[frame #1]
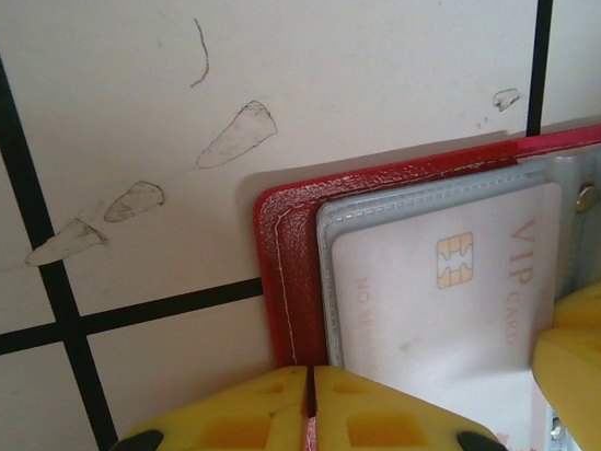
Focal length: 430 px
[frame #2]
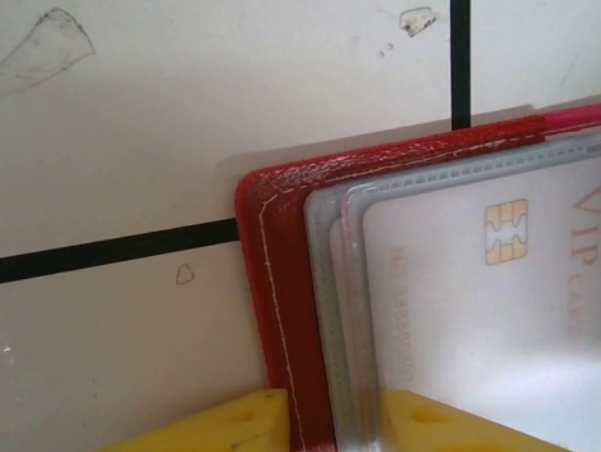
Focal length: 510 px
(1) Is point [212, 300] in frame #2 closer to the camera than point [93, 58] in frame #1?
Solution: No.
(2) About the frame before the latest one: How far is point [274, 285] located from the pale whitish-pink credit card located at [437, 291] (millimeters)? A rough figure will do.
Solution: 35
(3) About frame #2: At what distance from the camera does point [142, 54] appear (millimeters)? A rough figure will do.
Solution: 74
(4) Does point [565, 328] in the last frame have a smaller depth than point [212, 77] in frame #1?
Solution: No.
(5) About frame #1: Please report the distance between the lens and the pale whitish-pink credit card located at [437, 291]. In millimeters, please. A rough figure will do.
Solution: 91
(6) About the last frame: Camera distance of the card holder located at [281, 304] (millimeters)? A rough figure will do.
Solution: 87
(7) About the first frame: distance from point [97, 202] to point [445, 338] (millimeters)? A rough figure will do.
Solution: 76
